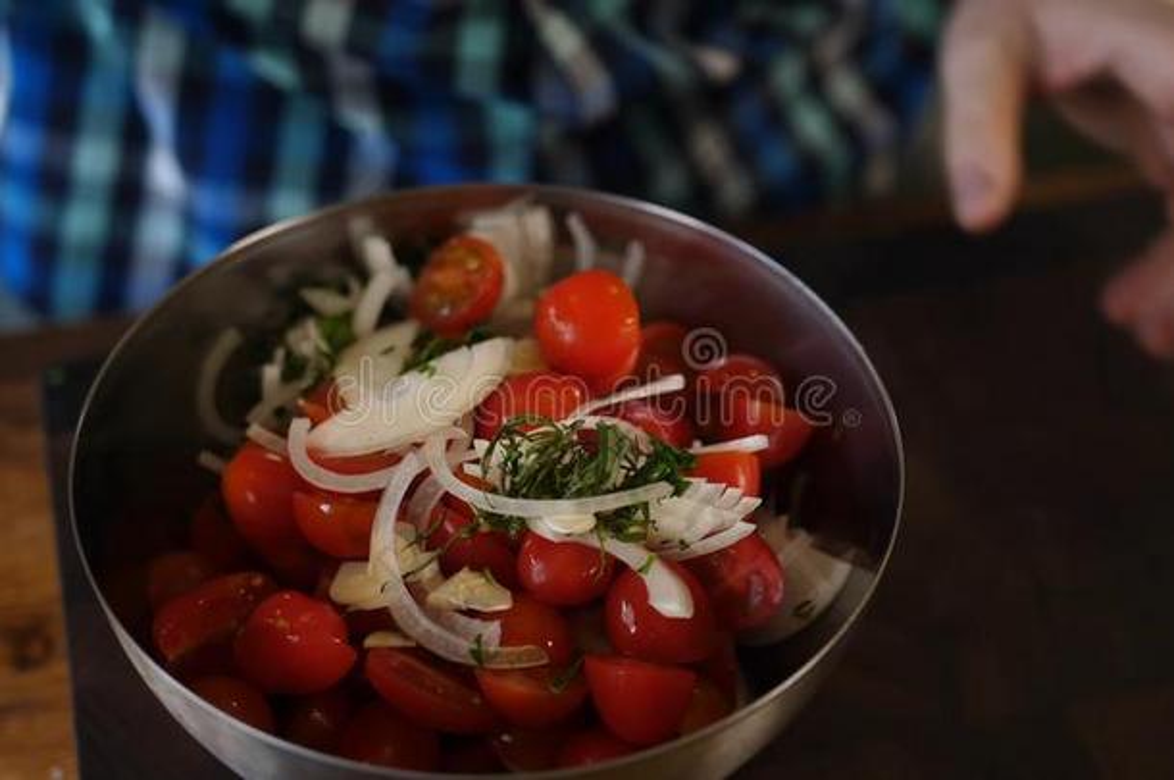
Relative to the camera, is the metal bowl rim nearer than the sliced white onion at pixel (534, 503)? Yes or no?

no

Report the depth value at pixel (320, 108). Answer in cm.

around 74.5 centimetres

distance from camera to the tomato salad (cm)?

around 52.5 centimetres

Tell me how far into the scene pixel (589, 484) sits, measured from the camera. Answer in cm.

around 52.3 centimetres

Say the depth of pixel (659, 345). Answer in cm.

around 59.8 centimetres

